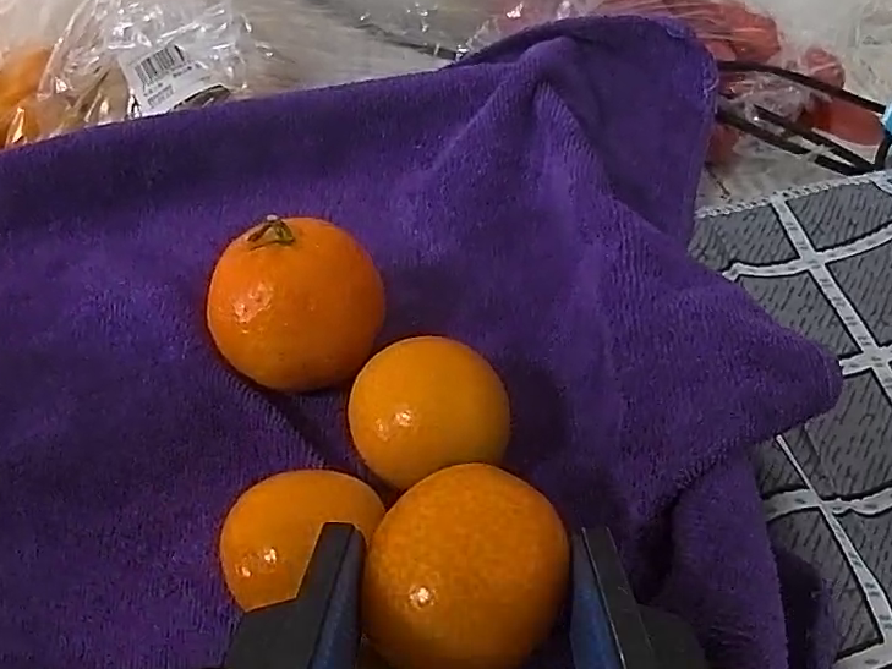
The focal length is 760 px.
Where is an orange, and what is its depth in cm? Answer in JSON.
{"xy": [465, 574], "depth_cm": 10.3}
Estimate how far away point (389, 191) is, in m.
0.231
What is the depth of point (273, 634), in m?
0.086
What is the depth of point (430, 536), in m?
0.108
